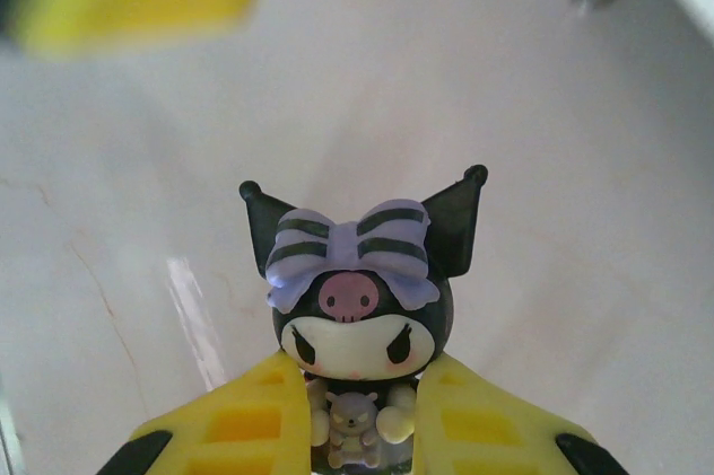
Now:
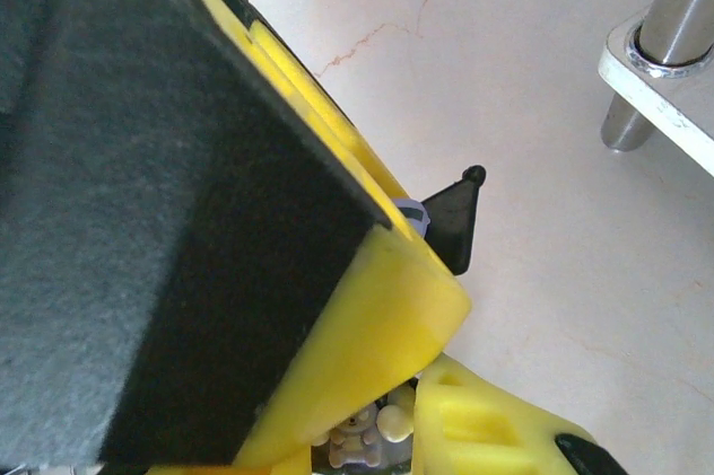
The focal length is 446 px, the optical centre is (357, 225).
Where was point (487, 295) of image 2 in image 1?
[415, 164]
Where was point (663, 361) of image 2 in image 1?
[596, 247]
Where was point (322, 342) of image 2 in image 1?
moved
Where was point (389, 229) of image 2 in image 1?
moved
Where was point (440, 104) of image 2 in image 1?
out of view
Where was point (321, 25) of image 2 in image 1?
out of view
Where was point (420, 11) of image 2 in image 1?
out of view
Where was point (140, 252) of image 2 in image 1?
out of view
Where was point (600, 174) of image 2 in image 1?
[561, 33]
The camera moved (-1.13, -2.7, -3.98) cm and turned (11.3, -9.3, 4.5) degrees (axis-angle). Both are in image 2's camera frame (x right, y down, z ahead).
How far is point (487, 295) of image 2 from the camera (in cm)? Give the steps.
Match in image 1: (415, 164)
Lens distortion: small
With the camera's turn undone = (415, 164) rotated by (-11.3, 9.3, -4.5) degrees = (489, 245)
Disparity in y = 245 - 295 = -50 px
Pixels from centre = 245 - 225 = 20 px
Depth = (focal length × move down - pixels from centre × move ahead) / disparity = (446 × (-2.7) - 20 × (-3.98)) / (-50) = (-1204.2 - (-79.6)) / (-50) = -1124.6 / (-50) = 22.5 cm
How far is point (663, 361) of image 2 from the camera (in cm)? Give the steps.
Match in image 1: (596, 247)
Lens distortion: small
With the camera's turn undone = (596, 247) rotated by (-11.3, 9.3, -4.5) degrees = (713, 320)
Disparity in x = 713 - 663 = 50 px
Pixels from centre = 713 - 357 = 356 px
Depth = (focal length × move right - pixels from centre × move ahead) / disparity = (446 × (-1.13) - 356 × (-3.98)) / 50 = (-503.98 - (-1416.88)) / 50 = 912.9 / 50 = 18.3 cm
